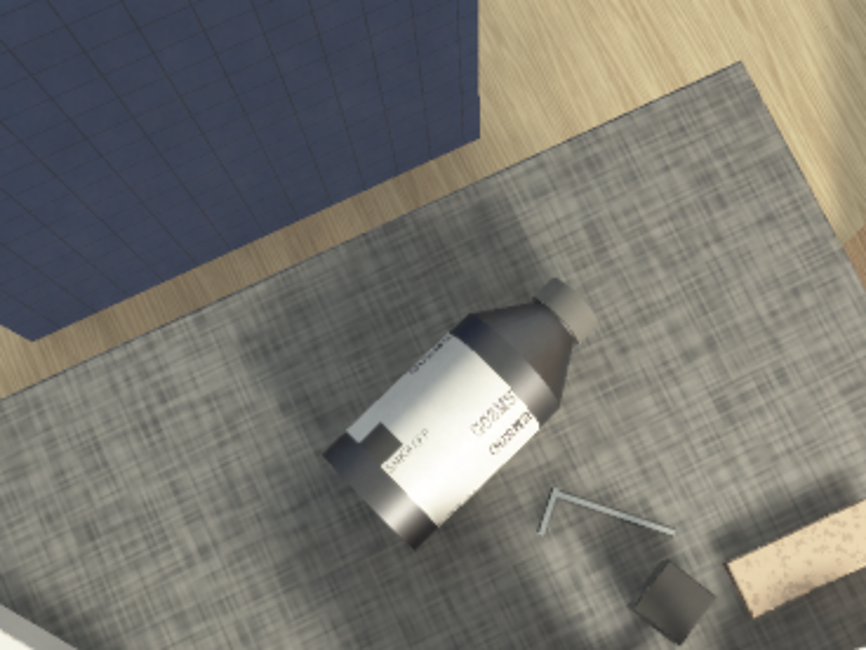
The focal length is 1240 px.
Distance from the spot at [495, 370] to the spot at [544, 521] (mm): 86
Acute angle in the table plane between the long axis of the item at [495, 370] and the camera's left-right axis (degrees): 44
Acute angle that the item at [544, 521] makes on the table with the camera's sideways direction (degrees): 19
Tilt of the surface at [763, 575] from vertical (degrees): 90
